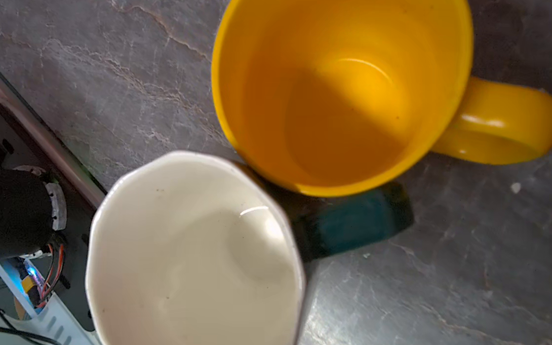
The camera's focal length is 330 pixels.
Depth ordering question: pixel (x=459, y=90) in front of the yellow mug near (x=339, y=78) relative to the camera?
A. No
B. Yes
B

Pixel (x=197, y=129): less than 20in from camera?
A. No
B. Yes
B

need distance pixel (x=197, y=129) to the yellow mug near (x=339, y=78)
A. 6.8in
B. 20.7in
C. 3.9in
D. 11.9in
C

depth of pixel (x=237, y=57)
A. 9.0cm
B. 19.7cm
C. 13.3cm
C

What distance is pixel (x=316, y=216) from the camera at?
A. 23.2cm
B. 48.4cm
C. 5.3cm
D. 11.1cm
D

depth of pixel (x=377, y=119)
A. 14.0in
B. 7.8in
B

